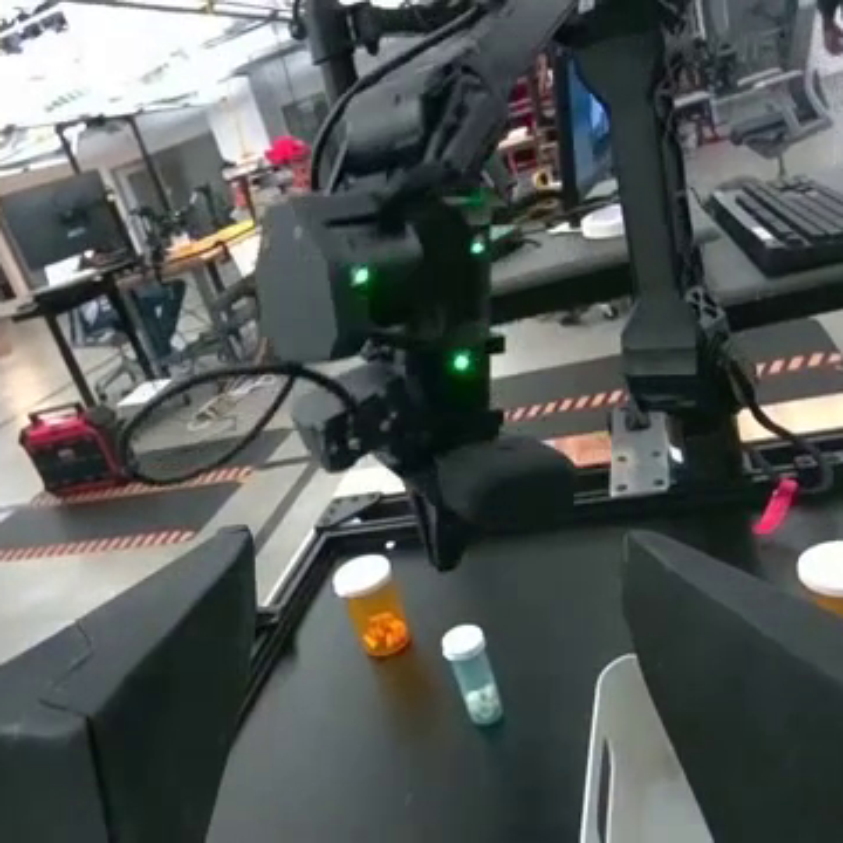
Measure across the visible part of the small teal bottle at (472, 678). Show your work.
Actual size ≈ 6.8 cm
Endpoints: (459, 626), (484, 725)
Apparent size = √((484 - 459)² + (725 - 626)²) = 102 px
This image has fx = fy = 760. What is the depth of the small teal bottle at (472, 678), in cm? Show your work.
Depth = focal length × actual size / apparent size = 760 × 6.8 / 102 = 50.7 cm
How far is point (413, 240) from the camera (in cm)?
36.7
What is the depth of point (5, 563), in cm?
330.6
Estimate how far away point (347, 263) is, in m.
0.34
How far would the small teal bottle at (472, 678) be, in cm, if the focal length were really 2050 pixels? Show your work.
Depth = focal length × actual size / apparent size = 2050 × 6.8 / 102 = 136.7 cm
